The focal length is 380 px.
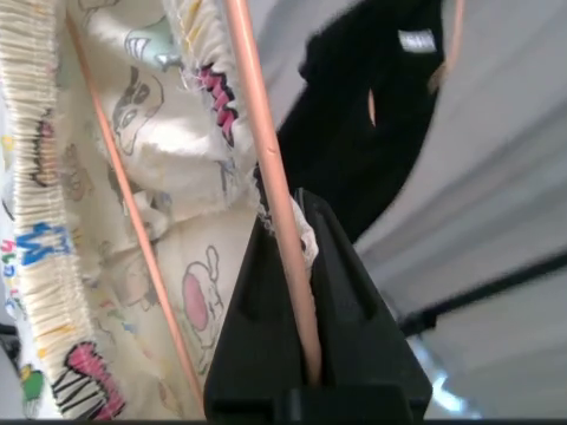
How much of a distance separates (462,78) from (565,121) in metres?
0.275

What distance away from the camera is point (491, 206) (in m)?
1.176

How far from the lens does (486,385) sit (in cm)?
140.6

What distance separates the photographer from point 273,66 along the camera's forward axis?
155.1 cm

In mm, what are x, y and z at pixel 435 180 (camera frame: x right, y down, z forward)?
(486, -105, 1259)

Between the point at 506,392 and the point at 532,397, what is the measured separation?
78 mm

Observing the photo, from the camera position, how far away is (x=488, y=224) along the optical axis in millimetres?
1206

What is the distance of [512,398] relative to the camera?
136.6 cm

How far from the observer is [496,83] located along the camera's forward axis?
3.479 ft

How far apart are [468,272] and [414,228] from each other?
225 millimetres

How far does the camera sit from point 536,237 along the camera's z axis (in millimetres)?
1142

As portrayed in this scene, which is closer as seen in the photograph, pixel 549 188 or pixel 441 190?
pixel 549 188

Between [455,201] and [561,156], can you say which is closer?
[561,156]

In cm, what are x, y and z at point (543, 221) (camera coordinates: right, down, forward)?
(73.3, 2.5, 111.4)

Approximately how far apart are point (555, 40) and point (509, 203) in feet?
1.432

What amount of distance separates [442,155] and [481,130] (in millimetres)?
135

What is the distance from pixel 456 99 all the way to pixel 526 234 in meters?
0.445

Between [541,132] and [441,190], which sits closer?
[541,132]

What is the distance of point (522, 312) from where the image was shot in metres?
1.257

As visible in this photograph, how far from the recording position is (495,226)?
1198mm

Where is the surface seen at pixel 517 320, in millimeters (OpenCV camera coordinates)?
(760, 352, 1278)
